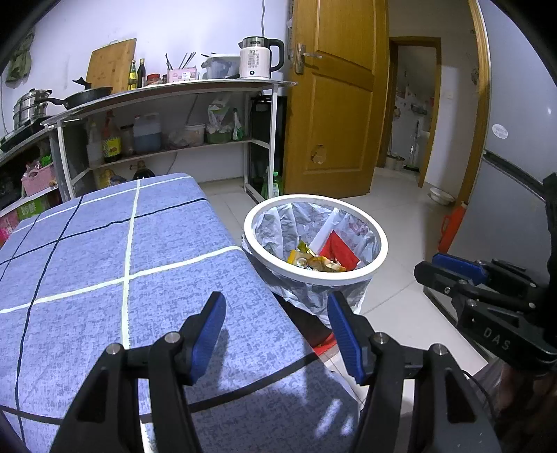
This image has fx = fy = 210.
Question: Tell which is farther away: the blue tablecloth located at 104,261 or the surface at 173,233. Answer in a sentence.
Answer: It's the surface at 173,233.

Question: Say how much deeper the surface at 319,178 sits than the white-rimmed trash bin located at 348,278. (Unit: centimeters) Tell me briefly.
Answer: Just about 102.3 centimetres.

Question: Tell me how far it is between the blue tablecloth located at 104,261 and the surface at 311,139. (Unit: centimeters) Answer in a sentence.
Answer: It's about 115.0 centimetres.

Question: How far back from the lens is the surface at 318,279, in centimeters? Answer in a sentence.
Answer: Its depth is about 25.0 centimetres.

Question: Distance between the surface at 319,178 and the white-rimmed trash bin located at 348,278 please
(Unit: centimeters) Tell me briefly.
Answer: Around 112.2 centimetres, point to point.

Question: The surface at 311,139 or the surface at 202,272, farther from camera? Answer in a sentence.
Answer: The surface at 311,139 is the more distant one.

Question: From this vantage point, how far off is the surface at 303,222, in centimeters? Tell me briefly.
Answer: 45.0 centimetres.

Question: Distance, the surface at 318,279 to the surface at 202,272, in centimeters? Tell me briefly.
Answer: 13.4 centimetres or so.

